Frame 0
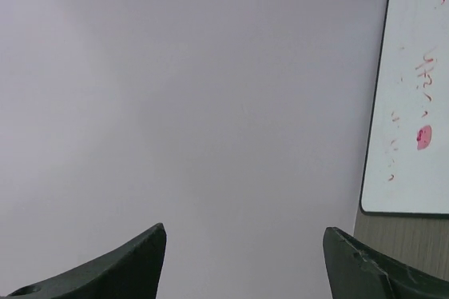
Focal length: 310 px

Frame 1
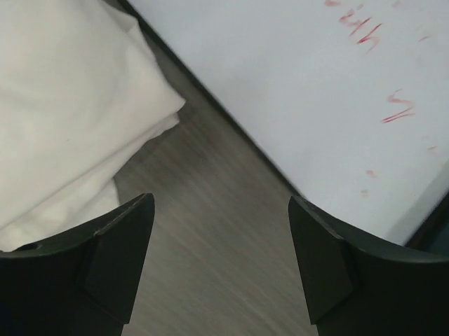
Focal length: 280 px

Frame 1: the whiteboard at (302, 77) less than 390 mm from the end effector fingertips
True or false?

True.

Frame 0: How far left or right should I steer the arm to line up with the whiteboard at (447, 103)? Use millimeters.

213 mm right.

